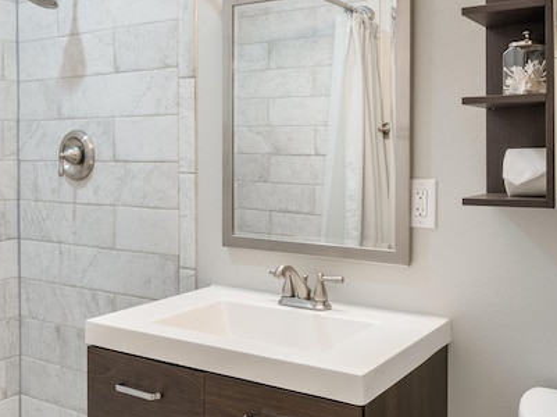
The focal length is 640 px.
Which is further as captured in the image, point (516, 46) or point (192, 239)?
point (192, 239)

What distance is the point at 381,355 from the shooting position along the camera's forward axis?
1382mm

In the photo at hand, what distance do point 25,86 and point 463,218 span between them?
1896mm

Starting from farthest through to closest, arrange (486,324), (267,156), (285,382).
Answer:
(267,156), (486,324), (285,382)

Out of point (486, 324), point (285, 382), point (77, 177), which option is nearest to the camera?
point (285, 382)

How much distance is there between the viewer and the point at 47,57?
8.48 feet

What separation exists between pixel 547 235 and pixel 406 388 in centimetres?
51

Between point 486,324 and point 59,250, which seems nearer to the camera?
point 486,324

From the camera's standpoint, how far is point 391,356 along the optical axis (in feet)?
4.52

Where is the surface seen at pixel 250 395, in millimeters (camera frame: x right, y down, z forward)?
(-60, 410, 1426)

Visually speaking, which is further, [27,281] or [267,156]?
[27,281]

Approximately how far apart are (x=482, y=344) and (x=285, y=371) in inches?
22.8

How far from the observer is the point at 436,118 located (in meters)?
1.69

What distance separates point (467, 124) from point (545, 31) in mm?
299

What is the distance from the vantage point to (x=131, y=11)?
7.60 ft

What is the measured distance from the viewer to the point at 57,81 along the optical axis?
2.56 metres

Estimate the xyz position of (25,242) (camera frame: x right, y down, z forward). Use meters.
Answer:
(-1.05, 0.14, 2.73)

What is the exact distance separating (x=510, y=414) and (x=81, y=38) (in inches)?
77.5

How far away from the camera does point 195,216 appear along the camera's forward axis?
7.17ft

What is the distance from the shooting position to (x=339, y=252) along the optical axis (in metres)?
1.85

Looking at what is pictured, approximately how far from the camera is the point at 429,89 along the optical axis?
5.55ft

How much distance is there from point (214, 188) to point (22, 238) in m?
1.06

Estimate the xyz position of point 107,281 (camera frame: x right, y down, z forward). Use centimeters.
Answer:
(-64, 27, 245)
